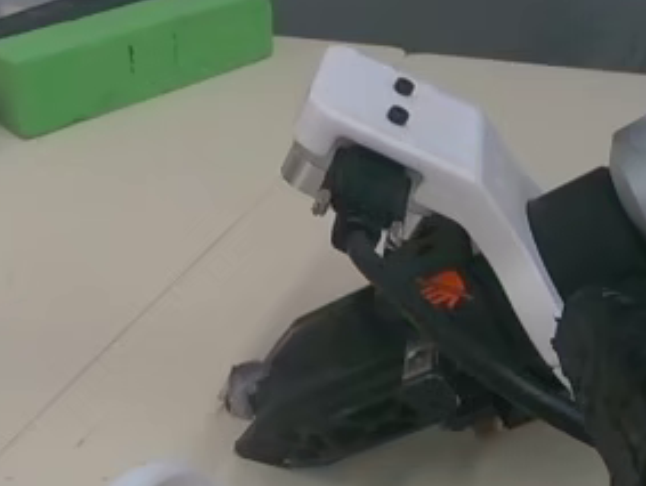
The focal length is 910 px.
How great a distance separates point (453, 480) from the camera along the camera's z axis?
289 mm

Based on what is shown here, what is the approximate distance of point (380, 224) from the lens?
0.22 m

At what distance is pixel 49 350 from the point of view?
1.185 feet

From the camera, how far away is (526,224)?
0.801 ft

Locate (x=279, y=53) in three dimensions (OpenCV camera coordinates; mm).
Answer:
(-33, -140, 674)

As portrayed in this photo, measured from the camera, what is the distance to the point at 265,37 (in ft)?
2.18

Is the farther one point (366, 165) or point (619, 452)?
point (366, 165)

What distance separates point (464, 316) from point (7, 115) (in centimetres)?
41.8

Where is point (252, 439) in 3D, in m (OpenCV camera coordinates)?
(-0.023, 0.064, 0.294)

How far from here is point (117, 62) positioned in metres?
0.58

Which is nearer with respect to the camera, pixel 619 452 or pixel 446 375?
pixel 619 452

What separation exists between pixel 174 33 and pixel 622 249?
0.43 metres

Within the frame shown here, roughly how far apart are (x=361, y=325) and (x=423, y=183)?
0.06m

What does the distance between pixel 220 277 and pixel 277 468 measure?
0.13 m

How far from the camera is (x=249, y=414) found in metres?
0.31

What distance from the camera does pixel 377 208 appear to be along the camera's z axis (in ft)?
0.71

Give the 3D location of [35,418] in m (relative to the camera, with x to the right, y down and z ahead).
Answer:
(-0.106, 0.065, 0.323)

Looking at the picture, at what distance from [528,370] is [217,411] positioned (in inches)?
5.08

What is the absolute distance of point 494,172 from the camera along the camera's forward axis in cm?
24.1

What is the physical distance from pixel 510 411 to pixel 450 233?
0.188ft
